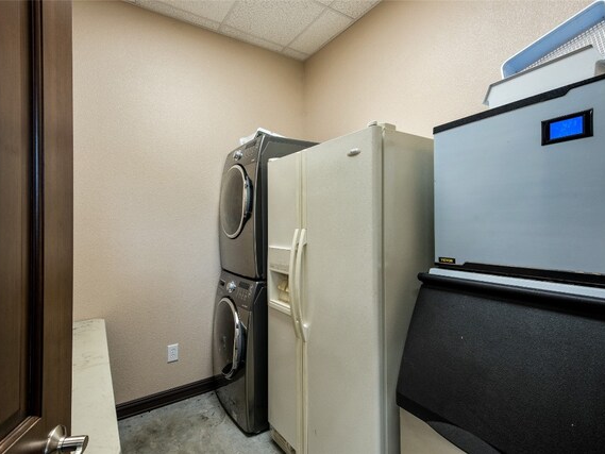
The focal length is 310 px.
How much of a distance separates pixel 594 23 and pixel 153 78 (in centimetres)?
239

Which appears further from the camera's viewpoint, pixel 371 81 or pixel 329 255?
pixel 371 81

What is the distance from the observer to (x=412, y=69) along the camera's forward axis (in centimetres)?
194

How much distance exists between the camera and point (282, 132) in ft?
9.31

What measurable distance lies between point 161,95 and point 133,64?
0.25m

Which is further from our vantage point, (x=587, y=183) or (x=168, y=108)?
(x=168, y=108)

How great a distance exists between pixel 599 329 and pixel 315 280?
0.96 m

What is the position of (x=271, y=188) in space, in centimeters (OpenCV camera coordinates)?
(-19, -23, 184)

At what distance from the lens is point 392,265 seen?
4.01 feet

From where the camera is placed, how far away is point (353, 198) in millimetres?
1254

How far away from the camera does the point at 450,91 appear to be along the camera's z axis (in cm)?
174

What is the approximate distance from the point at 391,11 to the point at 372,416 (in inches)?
91.9

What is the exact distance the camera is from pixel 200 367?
2.40 meters

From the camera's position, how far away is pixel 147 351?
7.22 feet

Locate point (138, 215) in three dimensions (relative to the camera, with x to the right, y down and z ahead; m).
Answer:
(-1.18, -0.08, 2.17)

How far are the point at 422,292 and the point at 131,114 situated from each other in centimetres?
219

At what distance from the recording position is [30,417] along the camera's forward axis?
494 millimetres

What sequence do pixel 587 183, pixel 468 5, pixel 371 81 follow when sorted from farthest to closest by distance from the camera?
1. pixel 371 81
2. pixel 468 5
3. pixel 587 183

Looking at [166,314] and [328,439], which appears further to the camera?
[166,314]

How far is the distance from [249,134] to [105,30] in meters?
1.18

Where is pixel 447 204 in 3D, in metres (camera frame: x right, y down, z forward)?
(0.53, -0.08, 1.13)

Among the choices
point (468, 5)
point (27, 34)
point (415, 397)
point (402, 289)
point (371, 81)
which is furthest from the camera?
point (371, 81)

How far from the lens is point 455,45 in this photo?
171cm
